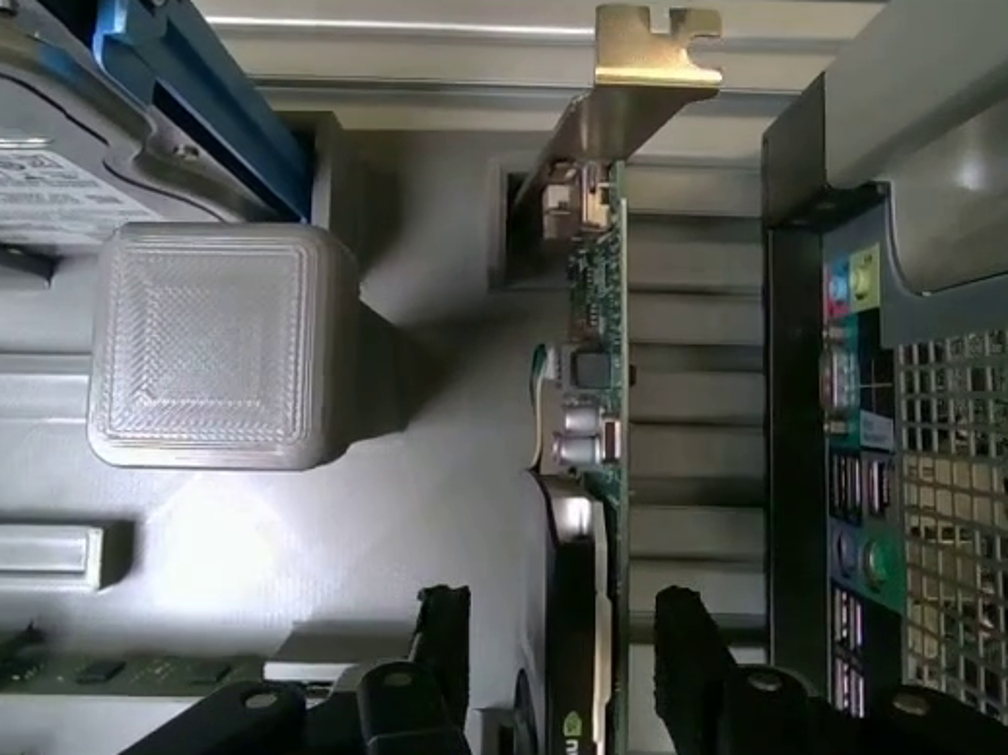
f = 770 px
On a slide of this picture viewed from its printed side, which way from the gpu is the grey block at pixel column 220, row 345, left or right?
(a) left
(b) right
a
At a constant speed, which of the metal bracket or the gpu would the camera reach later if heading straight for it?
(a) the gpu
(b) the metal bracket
a
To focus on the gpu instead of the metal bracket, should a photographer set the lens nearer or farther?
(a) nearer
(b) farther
b
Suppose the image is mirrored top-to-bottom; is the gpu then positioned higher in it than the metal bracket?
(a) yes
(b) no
a
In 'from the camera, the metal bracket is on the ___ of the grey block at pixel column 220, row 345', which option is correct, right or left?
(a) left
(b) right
b
